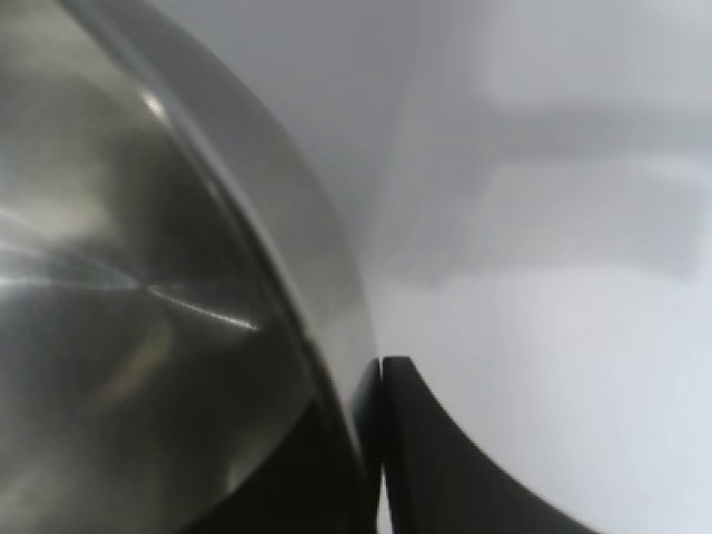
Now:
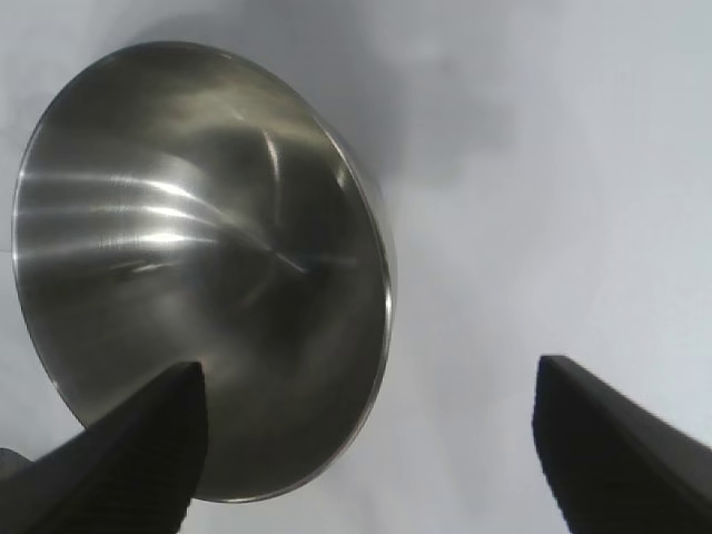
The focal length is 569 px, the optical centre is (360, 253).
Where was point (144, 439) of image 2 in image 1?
on the gripper
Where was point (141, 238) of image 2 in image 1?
out of view
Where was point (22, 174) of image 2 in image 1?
out of view
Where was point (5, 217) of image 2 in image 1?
out of view
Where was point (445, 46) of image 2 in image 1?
out of view
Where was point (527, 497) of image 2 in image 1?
out of view
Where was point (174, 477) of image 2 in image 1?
on the gripper
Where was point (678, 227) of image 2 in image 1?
out of view
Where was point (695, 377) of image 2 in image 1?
out of view
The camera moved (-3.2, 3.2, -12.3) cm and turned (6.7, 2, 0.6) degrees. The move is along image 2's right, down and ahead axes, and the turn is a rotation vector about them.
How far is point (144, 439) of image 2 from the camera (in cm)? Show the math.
Match in image 1: it moves with the camera, so can't triangulate
Depth by eye ~ 9.1 cm
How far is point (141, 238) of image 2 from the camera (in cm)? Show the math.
Match in image 1: out of view, so can't triangulate
Depth by eye ~ 24.7 cm
